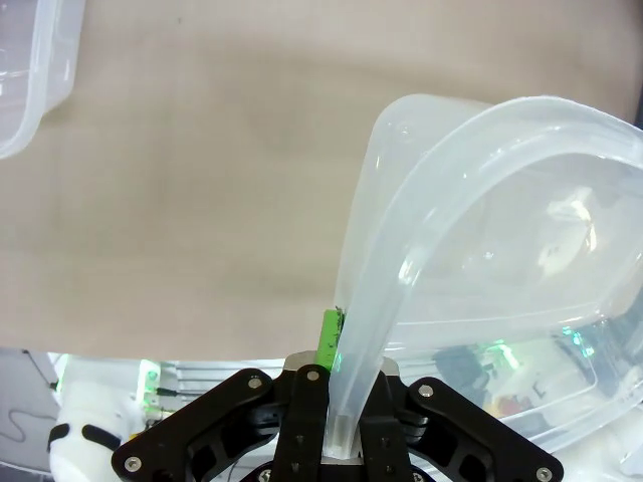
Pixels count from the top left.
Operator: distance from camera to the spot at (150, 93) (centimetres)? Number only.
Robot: 24
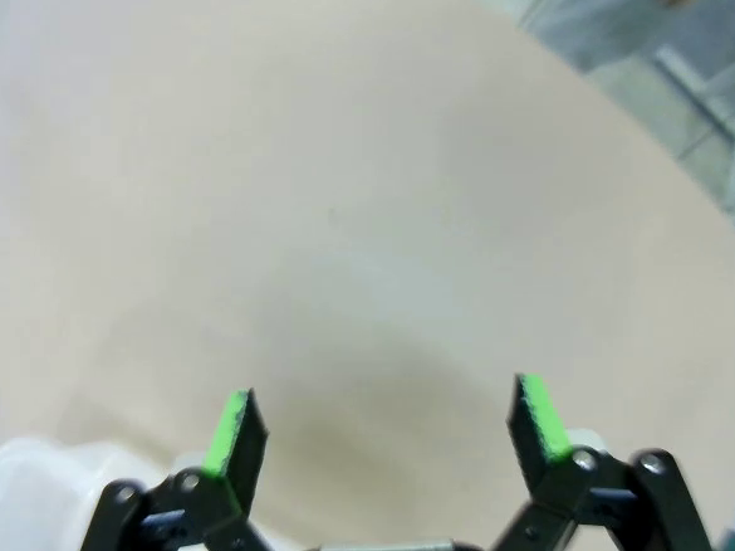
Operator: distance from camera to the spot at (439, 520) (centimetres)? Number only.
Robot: 26
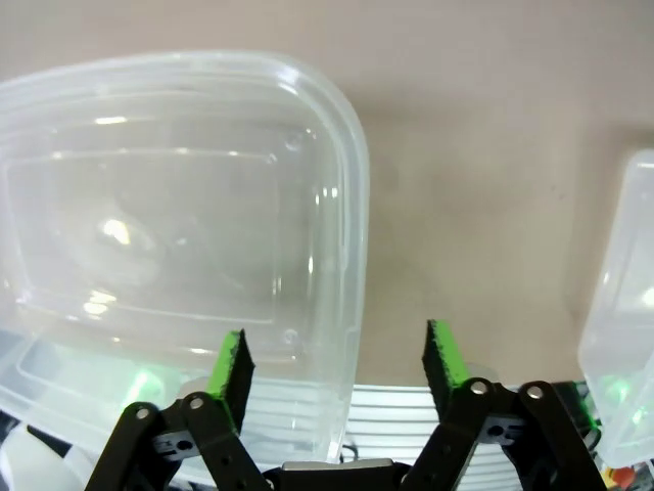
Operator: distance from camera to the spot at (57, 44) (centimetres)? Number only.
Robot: 17
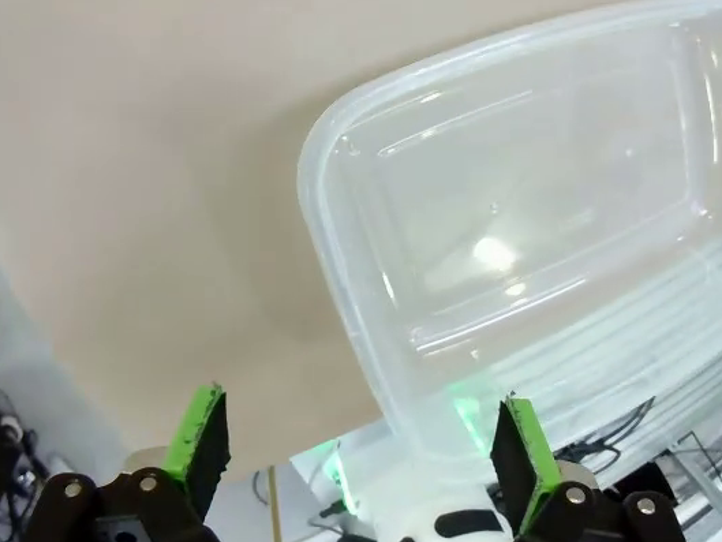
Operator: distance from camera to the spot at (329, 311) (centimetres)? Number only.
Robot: 31
